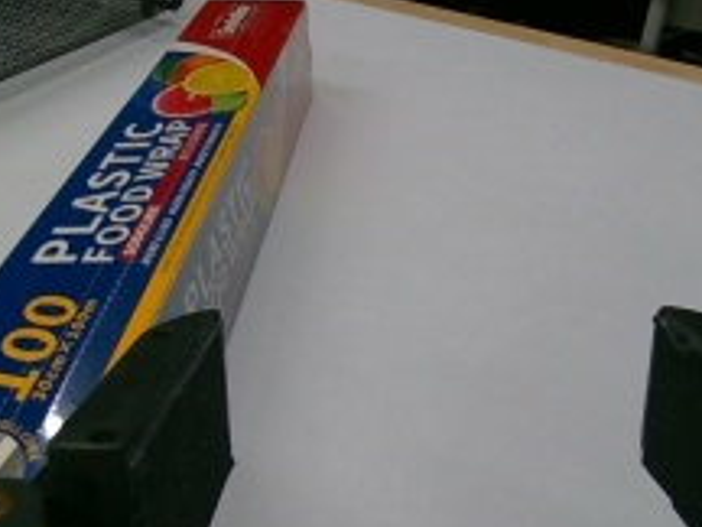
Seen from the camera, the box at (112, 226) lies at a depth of twenty-two centimetres.
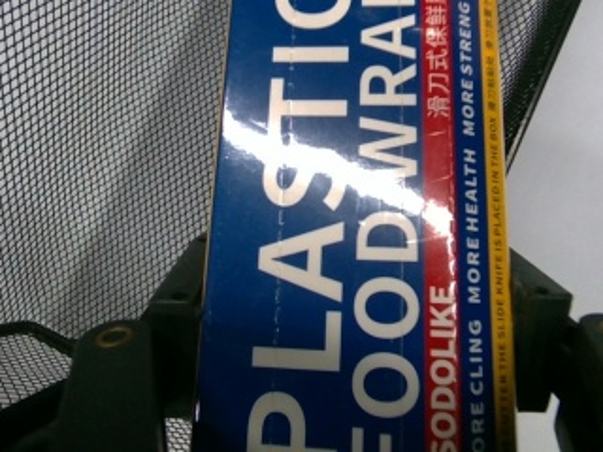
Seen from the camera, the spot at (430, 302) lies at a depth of seven centimetres.
